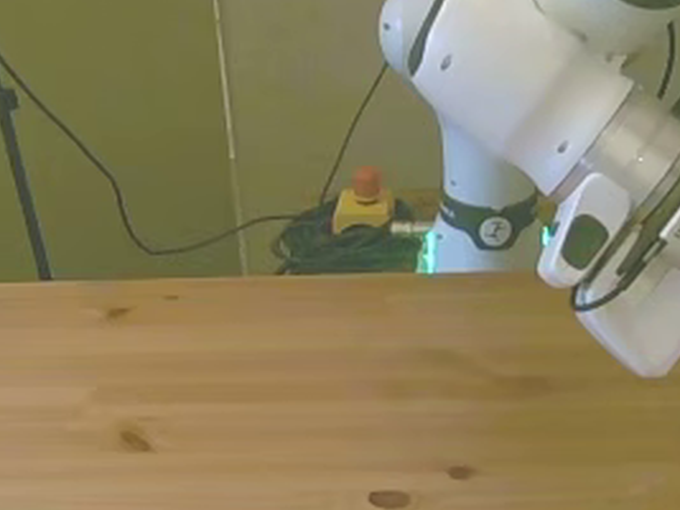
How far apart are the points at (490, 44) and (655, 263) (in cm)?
16.8
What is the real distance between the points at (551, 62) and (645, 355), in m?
0.19
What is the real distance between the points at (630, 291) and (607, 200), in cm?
6.2
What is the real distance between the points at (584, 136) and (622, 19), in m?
0.08
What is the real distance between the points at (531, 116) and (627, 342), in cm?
15.0
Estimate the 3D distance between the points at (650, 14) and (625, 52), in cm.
4.1
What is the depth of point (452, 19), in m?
0.60
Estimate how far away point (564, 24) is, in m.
0.63
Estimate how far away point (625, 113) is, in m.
0.59
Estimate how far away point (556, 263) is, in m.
0.61
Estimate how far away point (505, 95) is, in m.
0.60
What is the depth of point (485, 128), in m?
0.61
